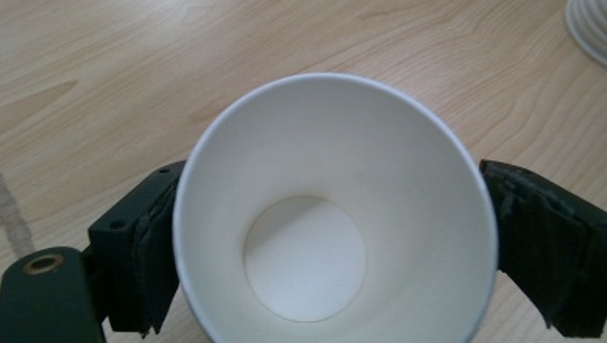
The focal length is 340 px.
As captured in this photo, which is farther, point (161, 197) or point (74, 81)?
point (74, 81)

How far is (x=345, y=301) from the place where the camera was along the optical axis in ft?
0.421

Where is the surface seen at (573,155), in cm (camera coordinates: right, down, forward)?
(14.5, -0.9, 18.0)

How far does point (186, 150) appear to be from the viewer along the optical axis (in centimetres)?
16.2

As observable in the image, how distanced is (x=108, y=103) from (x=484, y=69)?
0.206m

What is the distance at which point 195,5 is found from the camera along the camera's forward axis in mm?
195

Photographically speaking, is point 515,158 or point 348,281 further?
point 515,158

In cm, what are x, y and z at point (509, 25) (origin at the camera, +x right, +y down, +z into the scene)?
(12.9, -9.1, 21.1)

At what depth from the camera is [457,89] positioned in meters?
0.189

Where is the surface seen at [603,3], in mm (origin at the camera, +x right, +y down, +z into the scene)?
(170, -95, 192)

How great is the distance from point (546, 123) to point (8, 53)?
0.947 ft

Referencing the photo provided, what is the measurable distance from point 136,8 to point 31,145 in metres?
0.093

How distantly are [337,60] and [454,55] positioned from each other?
70 millimetres

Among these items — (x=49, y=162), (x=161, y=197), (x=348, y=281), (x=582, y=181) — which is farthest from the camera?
(x=582, y=181)

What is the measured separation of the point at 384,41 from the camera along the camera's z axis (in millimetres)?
198

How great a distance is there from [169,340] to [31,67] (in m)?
0.152

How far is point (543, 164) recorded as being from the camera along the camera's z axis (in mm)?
177

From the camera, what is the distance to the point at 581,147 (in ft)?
0.599

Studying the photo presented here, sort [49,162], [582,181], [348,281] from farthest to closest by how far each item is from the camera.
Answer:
[582,181] → [49,162] → [348,281]

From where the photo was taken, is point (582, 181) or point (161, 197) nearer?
point (161, 197)

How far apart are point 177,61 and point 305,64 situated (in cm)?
6.8

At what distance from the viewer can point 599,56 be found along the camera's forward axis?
0.203m

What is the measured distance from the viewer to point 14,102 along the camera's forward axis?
163 millimetres
